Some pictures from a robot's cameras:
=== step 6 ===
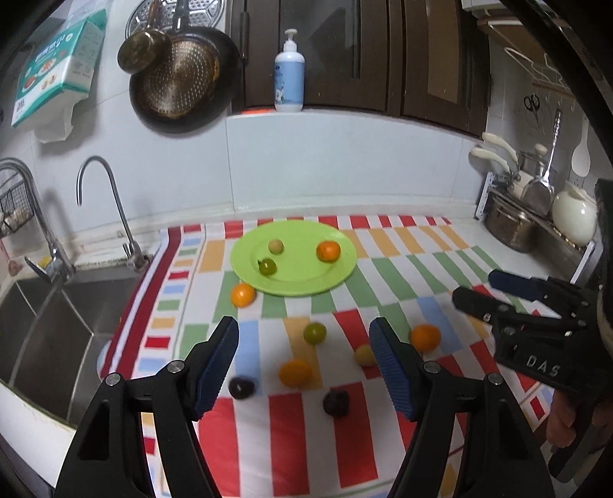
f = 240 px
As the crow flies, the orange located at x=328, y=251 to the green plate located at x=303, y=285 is 7.8 centimetres.
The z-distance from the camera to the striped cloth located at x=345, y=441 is 18.0 centimetres.
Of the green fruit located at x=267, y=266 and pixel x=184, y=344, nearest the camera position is pixel x=184, y=344.
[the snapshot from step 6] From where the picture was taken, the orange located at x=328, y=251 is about 38.8 centimetres away.
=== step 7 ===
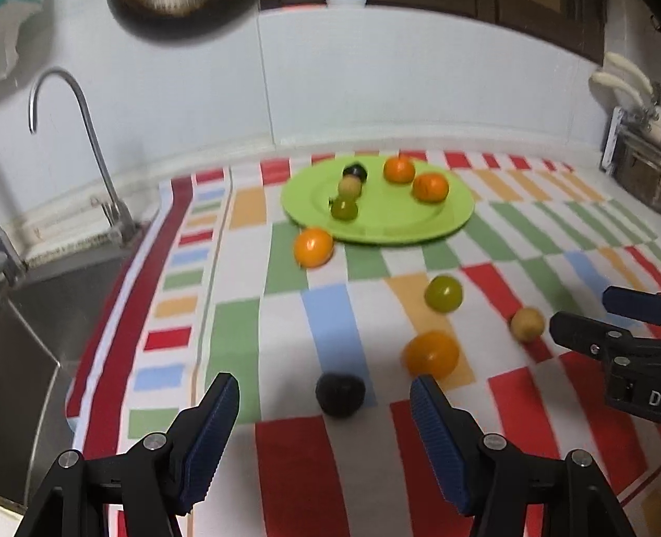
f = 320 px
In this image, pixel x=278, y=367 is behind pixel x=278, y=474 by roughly 5.6 centimetres.
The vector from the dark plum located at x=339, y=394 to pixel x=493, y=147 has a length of 50.3 centimetres.
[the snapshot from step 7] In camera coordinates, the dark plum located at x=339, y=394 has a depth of 16.3 centimetres.
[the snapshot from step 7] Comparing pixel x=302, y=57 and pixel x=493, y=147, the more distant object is pixel x=493, y=147.
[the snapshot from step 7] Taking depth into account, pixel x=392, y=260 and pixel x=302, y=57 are 30.9 centimetres apart.
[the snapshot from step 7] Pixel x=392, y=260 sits 28.1 centimetres from the camera.
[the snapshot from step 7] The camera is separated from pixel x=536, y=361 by 18.7 centimetres.
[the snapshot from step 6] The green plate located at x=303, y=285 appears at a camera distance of 35.0 centimetres.
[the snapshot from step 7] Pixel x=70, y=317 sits 38.5 centimetres from the camera.
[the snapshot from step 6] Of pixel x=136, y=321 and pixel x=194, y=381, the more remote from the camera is pixel x=136, y=321.
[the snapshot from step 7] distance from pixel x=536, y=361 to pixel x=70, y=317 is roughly 59.8 centimetres
